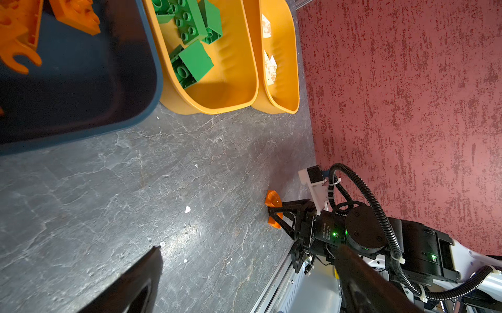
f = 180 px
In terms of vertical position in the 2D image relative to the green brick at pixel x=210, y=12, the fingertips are further down.
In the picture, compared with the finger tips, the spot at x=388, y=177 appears higher.
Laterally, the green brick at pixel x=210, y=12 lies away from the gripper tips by 5.7 cm left.
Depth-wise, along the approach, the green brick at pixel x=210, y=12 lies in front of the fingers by 25.6 cm.
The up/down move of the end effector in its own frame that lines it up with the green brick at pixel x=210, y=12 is 14.7 cm up.
